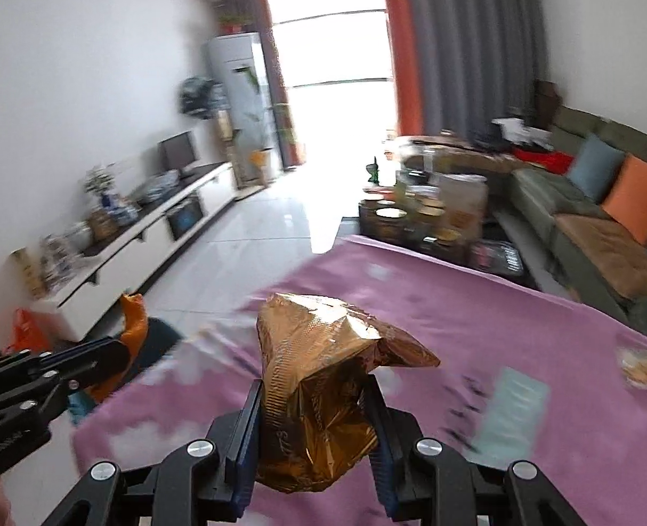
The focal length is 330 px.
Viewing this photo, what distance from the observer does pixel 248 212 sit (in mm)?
2832

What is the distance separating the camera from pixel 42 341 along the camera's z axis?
3.885 feet

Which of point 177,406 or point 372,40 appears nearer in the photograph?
point 177,406

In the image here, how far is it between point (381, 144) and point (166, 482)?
4.190m

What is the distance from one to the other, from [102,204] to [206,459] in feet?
7.596

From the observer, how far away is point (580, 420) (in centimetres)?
18.8

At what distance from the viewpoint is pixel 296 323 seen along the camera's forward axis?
0.120 metres

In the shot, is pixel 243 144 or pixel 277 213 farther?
pixel 243 144

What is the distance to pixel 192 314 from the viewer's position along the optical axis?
5.315ft

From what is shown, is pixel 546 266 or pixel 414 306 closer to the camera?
pixel 414 306

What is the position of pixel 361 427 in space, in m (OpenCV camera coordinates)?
(0.013, 0.054, 0.098)

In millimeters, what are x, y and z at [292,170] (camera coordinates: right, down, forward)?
(-361, -1111, 3799)

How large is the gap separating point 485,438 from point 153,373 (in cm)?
30.8

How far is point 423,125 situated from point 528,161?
1.546 meters

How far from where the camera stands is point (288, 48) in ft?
10.968

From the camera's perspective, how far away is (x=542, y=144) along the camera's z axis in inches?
86.55

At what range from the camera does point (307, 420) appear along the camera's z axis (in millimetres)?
91

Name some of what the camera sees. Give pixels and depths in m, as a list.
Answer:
- crumpled gold wrapper (324, 392): 0.097 m
